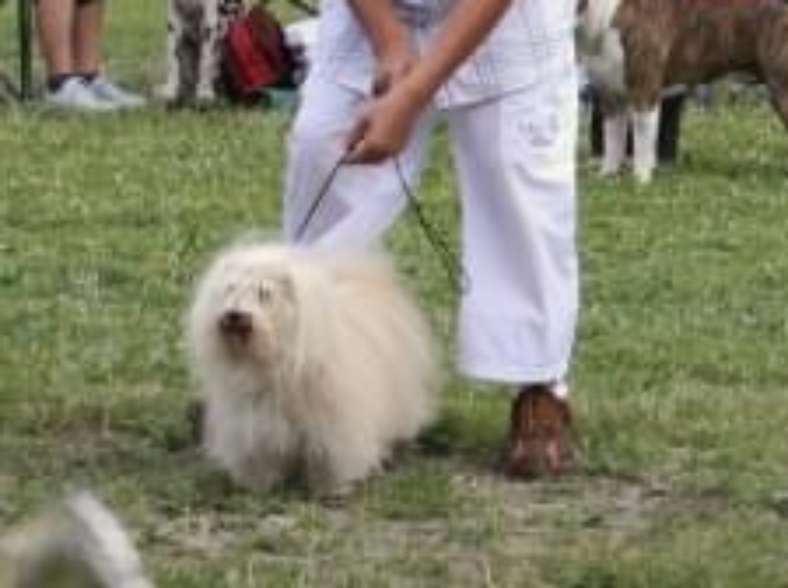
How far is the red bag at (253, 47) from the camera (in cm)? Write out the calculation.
Edges: (256, 2), (256, 105)
Actual size ≈ 36.4 cm
Apparent size = 105 - 2 = 103 px
Focal length ≈ 3530 px
Distance = focal length × actual size / apparent size = 3530 × 36.4 / 103 = 1247.5 cm
